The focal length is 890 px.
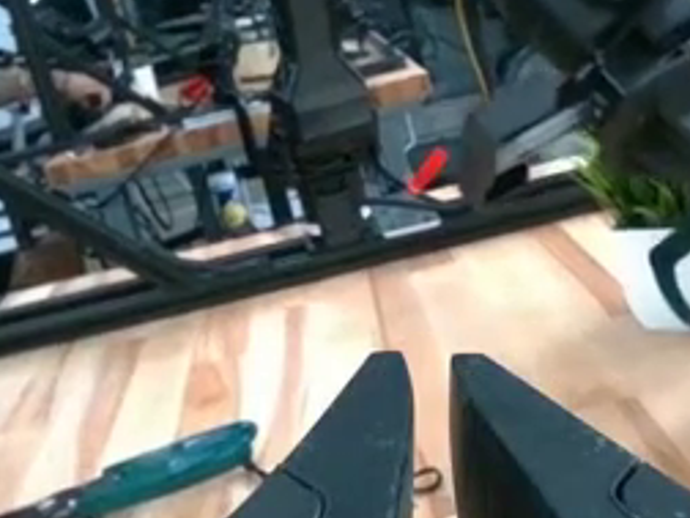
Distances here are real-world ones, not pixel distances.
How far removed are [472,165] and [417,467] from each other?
0.572 ft

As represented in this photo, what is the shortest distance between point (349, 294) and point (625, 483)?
0.630 meters

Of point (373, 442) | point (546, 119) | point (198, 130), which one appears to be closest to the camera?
point (373, 442)

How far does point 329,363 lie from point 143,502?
0.163m

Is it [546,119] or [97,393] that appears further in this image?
[97,393]

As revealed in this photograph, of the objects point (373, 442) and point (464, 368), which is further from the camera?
point (464, 368)

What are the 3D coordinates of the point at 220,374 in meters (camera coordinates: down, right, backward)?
(0.079, -0.085, -0.613)

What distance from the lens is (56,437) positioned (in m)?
0.582

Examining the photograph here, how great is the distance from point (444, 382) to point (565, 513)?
18.39 inches

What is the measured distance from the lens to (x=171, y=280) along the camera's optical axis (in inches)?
29.60

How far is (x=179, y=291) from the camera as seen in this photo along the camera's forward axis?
74.9cm

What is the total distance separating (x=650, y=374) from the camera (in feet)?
1.581

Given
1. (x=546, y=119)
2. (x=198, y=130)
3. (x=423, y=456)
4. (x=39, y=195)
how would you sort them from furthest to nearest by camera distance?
1. (x=198, y=130)
2. (x=39, y=195)
3. (x=423, y=456)
4. (x=546, y=119)

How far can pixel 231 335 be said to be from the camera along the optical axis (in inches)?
26.75

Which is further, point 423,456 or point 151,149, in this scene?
point 151,149

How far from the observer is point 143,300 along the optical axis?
0.752m

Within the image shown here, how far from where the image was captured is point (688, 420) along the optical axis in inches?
17.08

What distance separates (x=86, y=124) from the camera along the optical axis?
6.581ft

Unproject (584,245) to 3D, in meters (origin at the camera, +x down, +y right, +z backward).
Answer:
(-0.011, 0.184, -0.678)

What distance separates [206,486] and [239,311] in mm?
250

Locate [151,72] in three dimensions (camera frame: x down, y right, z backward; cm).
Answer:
(-47.6, -49.2, -227.5)

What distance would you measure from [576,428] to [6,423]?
606 millimetres

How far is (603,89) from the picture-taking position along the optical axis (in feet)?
1.149
